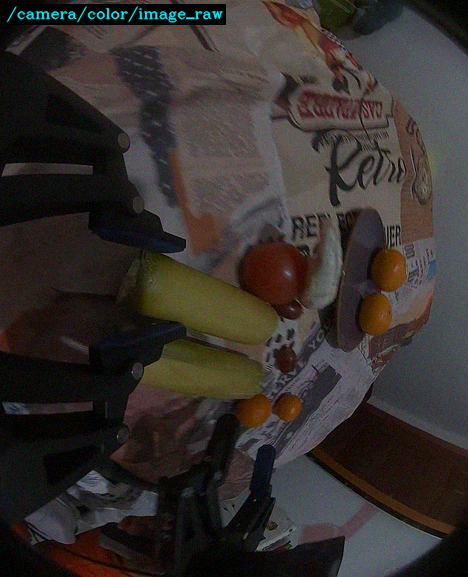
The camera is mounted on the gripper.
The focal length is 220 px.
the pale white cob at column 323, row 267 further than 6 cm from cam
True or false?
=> True.
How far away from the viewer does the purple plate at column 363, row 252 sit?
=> 26.3 cm.
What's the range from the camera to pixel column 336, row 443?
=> 149.1 cm.
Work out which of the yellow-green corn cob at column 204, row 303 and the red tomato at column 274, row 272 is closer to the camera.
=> The yellow-green corn cob.
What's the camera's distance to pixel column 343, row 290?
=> 25.0 cm.
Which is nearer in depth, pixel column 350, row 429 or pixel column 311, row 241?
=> Pixel column 311, row 241.
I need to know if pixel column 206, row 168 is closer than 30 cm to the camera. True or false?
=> True.
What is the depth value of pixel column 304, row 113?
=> 17.6 cm.
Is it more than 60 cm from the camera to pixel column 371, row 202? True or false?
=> False.
